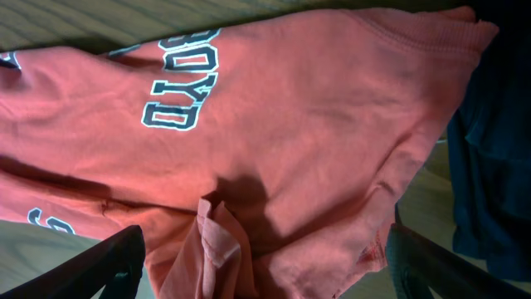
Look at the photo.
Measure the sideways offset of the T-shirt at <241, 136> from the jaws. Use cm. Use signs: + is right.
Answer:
-1.7
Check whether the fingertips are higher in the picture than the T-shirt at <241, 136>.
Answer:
no
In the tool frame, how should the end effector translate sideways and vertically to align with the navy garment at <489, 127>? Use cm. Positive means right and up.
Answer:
[12.3, 2.1]
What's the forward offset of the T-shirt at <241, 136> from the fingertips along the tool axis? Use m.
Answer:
0.114
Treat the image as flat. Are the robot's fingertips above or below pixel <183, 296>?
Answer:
above
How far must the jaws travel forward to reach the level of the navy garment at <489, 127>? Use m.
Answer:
0.065
